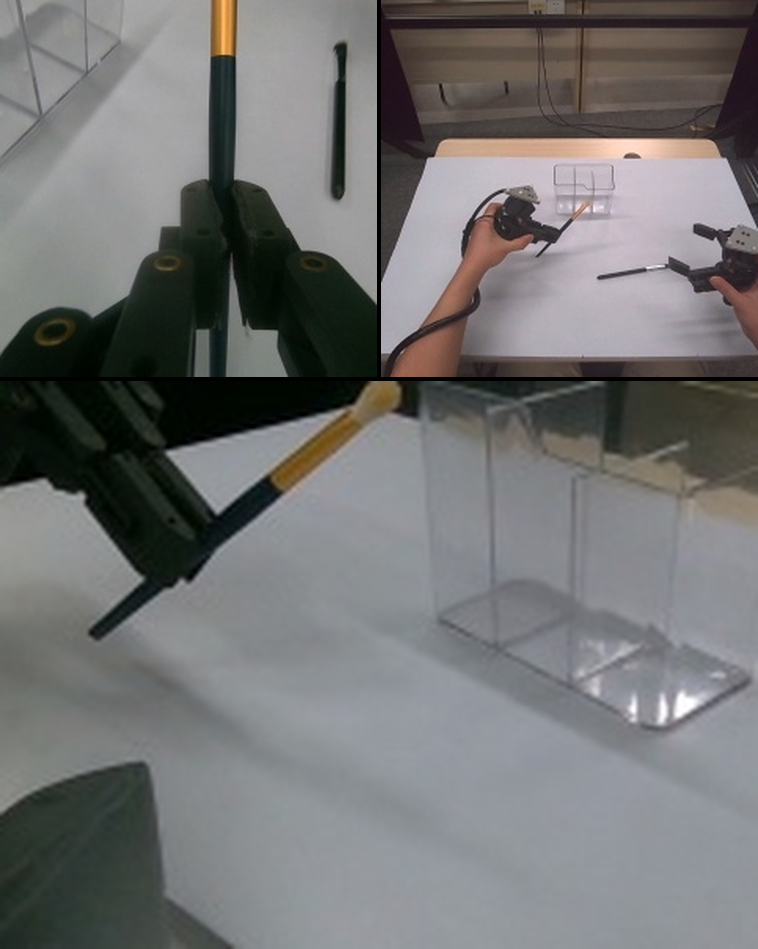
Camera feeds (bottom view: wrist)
1. From this vantage point, how far off is the box @ x=609, y=529?
[A] 53.9 centimeters [B] 27.3 centimeters
B
2. At what distance from the camera does point x=516, y=776 appear?
[A] 58.3 centimeters [B] 27.9 centimeters
B
3. which of point x=553, y=464 and point x=464, y=508 does the camera see from farther away
[A] point x=553, y=464 [B] point x=464, y=508
B
4. Based on this photo, what's the distance between point x=62, y=468 and the box @ x=609, y=529?
[A] 17.2 centimeters [B] 10.3 centimeters [C] 28.7 centimeters
A
5. Looking at this photo, what's the depth of point x=617, y=610?
[A] 28.2 centimeters [B] 18.6 centimeters
A
